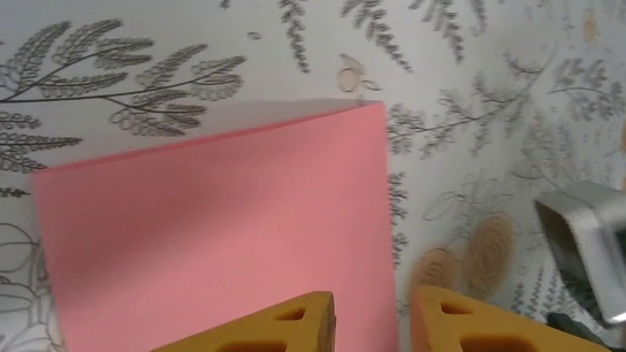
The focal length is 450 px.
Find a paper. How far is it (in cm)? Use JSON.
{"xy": [173, 242], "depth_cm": 10.9}
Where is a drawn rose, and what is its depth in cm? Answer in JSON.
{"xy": [487, 261], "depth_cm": 20.7}
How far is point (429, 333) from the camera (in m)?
0.071
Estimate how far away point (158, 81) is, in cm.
10.2
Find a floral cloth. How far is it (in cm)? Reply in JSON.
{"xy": [533, 14], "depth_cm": 20.8}
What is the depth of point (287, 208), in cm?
12.9
